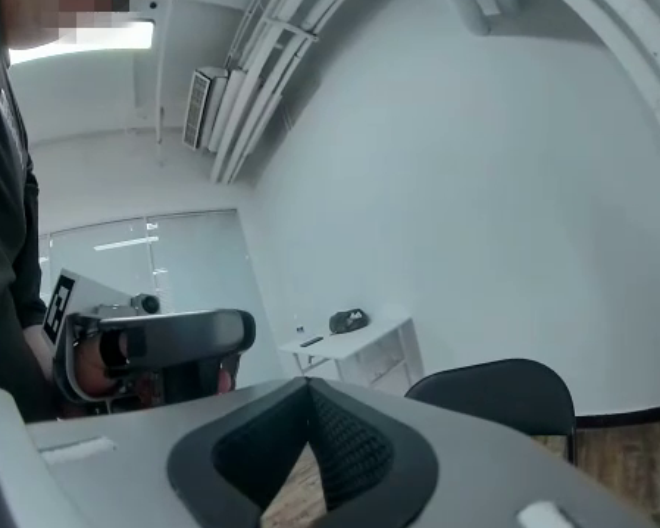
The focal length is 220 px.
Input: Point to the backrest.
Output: x=503, y=400
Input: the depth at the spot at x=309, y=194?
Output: Depth: 1.99 m.
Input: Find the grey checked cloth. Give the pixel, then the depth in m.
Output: There isn't a grey checked cloth in this view.
